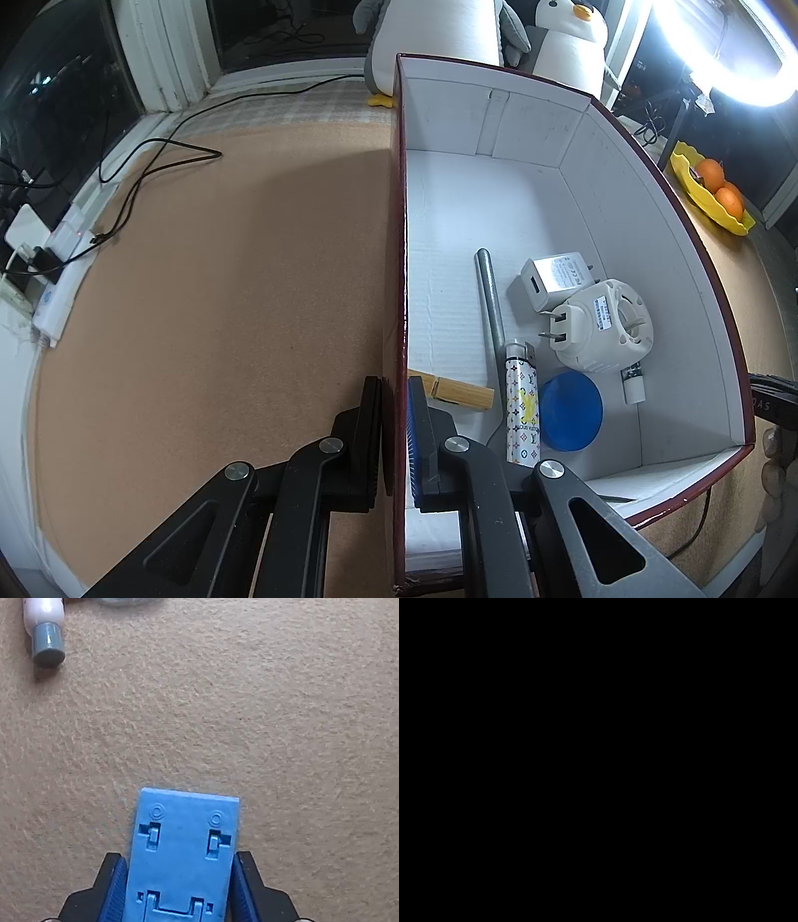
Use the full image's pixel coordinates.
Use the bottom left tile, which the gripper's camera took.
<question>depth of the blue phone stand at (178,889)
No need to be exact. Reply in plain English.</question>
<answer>The camera is separated from the blue phone stand at (178,889) by 0.12 m.</answer>
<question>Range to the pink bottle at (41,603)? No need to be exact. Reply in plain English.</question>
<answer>The depth of the pink bottle at (41,603) is 0.14 m.</answer>
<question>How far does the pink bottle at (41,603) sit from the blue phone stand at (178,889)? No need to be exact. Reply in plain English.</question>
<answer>The distance separating the blue phone stand at (178,889) and the pink bottle at (41,603) is roughly 0.14 m.</answer>
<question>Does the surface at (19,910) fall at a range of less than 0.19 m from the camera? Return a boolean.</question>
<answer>True</answer>
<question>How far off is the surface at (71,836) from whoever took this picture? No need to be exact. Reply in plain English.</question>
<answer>The camera sees the surface at (71,836) at a depth of 0.13 m.</answer>
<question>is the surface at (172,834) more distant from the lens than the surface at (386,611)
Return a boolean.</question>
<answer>False</answer>
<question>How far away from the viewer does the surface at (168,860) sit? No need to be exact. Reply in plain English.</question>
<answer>Relative to the camera, the surface at (168,860) sits at a depth of 0.12 m.</answer>
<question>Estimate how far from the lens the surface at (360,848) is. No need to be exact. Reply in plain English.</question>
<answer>Seen from the camera, the surface at (360,848) lies at a depth of 0.13 m.</answer>
